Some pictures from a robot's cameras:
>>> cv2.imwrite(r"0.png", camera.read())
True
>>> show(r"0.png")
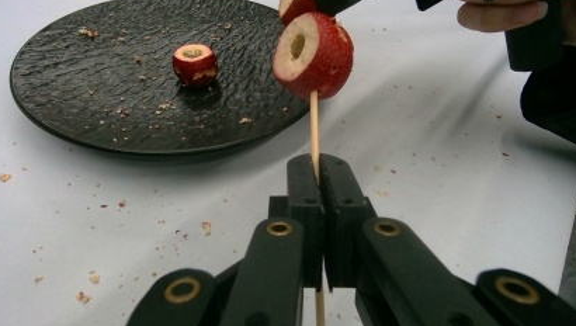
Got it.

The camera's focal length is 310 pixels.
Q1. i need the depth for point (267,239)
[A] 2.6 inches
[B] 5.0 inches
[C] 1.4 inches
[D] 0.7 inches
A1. [A]

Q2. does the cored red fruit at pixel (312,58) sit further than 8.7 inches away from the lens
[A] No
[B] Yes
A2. [A]

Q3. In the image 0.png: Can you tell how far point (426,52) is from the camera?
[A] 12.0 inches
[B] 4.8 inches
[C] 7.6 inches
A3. [A]

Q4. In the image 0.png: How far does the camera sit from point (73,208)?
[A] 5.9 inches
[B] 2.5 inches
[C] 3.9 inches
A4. [A]

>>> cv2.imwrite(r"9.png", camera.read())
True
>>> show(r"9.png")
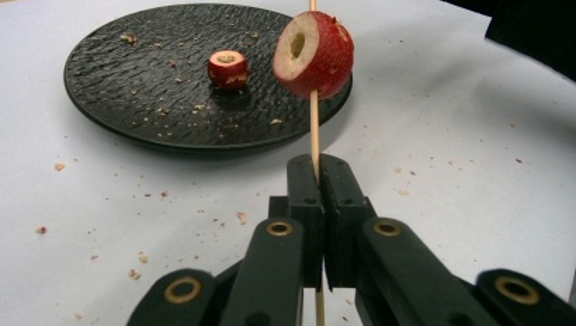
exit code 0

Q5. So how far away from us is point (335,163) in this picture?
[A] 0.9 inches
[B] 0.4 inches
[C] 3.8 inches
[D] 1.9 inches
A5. [C]

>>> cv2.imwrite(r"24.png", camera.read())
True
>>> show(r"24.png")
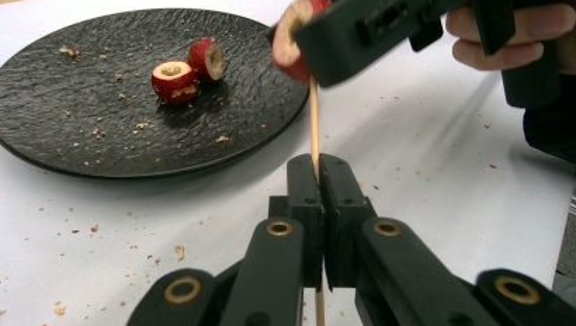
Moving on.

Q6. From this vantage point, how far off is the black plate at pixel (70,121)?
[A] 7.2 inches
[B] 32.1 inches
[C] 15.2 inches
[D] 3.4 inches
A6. [A]

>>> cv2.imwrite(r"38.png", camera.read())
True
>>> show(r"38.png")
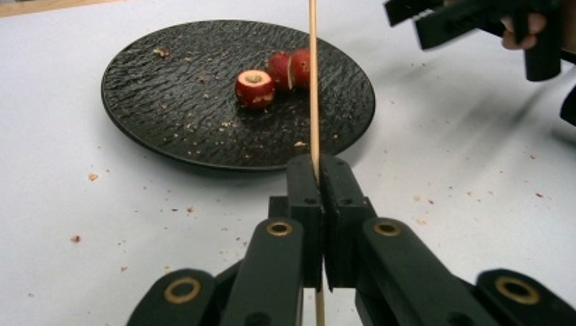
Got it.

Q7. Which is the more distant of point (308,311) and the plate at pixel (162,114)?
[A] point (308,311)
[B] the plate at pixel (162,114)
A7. [B]

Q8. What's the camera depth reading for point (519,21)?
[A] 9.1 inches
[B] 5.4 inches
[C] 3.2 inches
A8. [A]

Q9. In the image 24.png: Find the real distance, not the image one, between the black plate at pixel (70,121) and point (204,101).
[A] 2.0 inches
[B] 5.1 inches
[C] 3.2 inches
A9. [C]

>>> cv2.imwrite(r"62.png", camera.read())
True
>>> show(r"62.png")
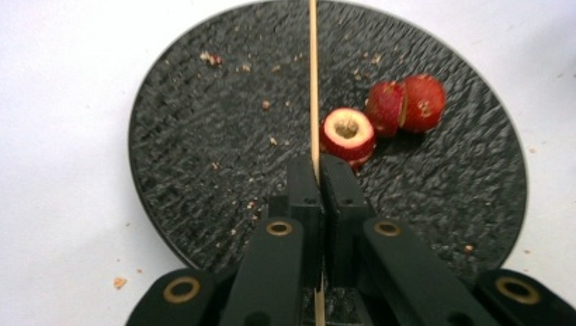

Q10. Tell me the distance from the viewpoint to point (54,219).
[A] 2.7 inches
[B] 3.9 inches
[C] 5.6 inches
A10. [C]

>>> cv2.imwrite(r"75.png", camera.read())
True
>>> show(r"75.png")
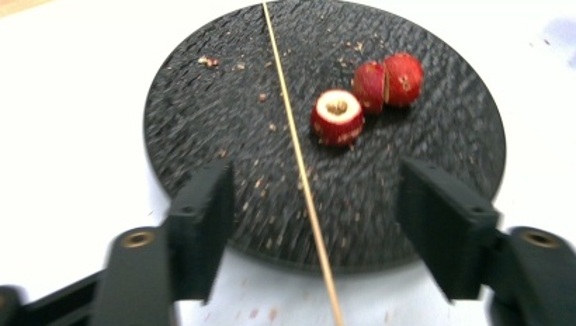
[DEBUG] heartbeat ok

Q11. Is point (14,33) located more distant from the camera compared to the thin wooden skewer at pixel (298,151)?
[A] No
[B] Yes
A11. [B]

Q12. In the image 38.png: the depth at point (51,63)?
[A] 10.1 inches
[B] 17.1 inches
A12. [A]

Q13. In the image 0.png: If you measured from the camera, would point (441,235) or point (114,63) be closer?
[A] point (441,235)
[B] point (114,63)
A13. [A]

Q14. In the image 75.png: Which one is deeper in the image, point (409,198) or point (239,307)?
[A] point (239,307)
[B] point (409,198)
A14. [A]

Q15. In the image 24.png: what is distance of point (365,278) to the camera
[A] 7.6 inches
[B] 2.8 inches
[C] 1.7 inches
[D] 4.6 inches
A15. [B]

